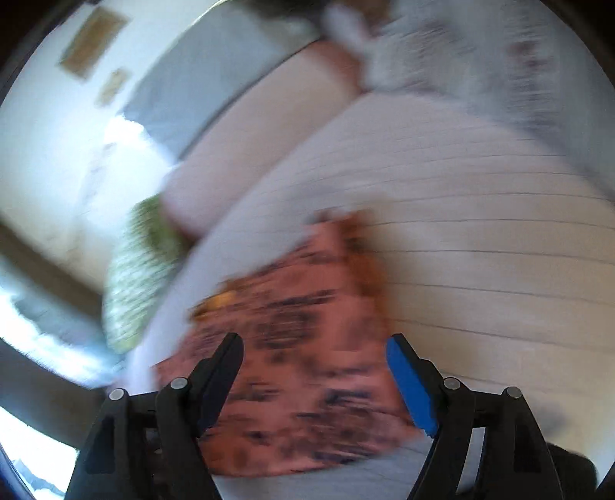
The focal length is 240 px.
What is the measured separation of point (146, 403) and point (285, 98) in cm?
63.1

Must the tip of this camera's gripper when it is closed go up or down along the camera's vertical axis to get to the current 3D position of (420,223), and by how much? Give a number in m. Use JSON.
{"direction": "up", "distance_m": 0.084}

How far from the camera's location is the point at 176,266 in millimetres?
640

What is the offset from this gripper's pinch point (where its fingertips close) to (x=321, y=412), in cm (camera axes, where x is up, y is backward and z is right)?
(-7.1, -2.6, 0.8)

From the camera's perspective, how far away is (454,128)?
248 mm

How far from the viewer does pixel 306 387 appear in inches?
6.87

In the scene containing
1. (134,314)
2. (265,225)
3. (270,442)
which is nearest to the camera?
(270,442)

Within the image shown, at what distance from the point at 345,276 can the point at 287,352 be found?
0.285 feet

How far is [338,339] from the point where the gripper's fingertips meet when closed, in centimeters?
5.8

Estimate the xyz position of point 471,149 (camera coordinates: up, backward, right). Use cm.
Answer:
(14.9, -21.5, 20.2)

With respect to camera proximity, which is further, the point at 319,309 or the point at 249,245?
the point at 249,245

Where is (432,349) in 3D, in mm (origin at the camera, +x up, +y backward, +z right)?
(-63, -161, 97)

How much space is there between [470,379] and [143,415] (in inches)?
7.56

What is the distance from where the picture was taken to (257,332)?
0.813 feet

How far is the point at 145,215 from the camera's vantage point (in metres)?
0.646

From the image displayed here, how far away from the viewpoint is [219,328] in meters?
0.306

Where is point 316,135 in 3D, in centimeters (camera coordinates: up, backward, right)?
(32.3, -50.7, 1.7)

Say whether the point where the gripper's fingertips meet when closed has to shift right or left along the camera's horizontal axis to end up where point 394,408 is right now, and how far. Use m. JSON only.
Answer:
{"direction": "right", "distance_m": 0.053}

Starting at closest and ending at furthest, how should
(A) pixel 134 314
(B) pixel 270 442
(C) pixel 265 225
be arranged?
(B) pixel 270 442
(C) pixel 265 225
(A) pixel 134 314

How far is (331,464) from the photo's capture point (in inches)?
5.10

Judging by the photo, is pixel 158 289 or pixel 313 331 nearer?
pixel 313 331

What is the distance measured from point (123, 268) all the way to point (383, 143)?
2.663 feet

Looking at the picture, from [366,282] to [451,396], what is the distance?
14.8 cm

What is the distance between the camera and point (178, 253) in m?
0.652

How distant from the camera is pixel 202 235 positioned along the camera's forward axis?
67.0cm

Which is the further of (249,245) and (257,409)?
(249,245)

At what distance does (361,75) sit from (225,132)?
380 mm
